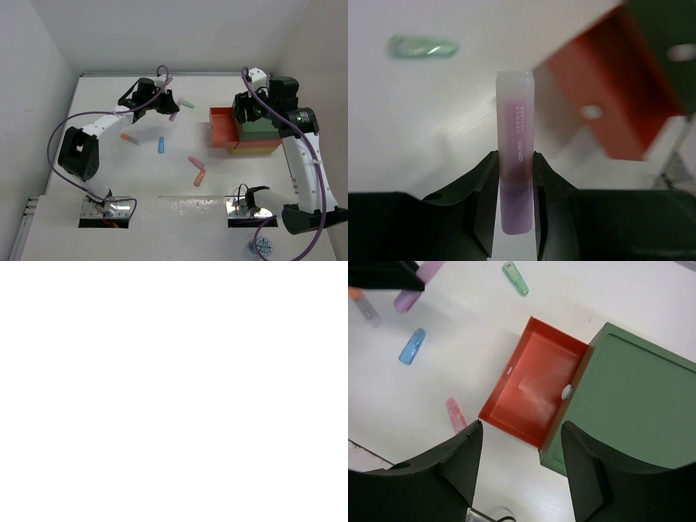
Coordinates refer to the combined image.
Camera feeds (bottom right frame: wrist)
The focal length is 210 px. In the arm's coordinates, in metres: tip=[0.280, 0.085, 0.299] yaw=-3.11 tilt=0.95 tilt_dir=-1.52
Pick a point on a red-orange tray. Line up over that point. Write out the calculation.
Red-orange tray: pixel (533, 387)
Spot straight below the gripper: (526, 419)
Gap right in the image ≈ 0.013 m
Gap up in the image ≈ 0.058 m
Image right, in the arm's axes = (cos(yaw), sin(yaw)) = (cos(-3.11), sin(-3.11)) = (-1.000, -0.032)
Image up, in the arm's axes = (-sin(yaw), cos(yaw)) = (0.032, -1.000)
Move = gap right × image right + gap up × image up = 0.013 × (-1.000, -0.032) + 0.058 × (0.032, -1.000) = (-0.011, -0.058) m
New position = tip + move = (0.280, 0.085) + (-0.011, -0.058) = (0.269, 0.027) m
Distance to move = √((-0.011)² + (-0.058)²) = 0.059 m
Lined up before moving (within 0.02 m)? 0.059 ≥ 0.02, so no
